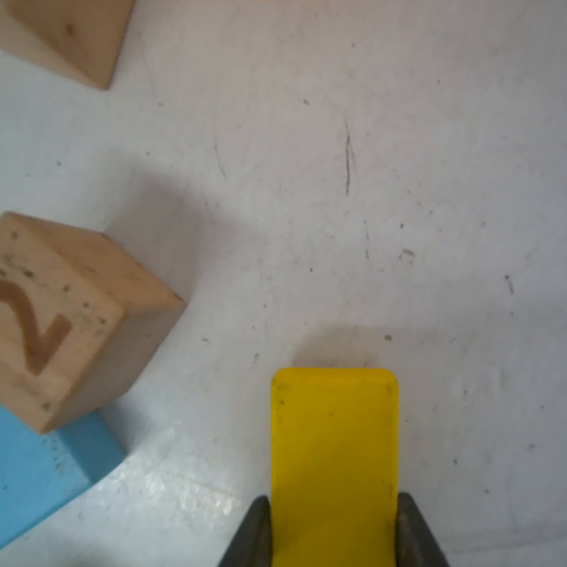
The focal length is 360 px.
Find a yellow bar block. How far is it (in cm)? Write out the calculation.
Position in the image: (336, 409)
Endpoints: (271, 501), (396, 502)
Size in the image = sqrt((396 - 271)^2 + (502 - 501)^2) = 125 px
True size: about 2.9 cm
Depth = focal length * true size / size in the image = 360 * 2.9 / 125 = 8.4 cm
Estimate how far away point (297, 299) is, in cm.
10.0
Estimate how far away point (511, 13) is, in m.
0.095
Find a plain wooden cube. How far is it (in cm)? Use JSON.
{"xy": [56, 317], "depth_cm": 7.1}
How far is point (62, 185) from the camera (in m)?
0.098
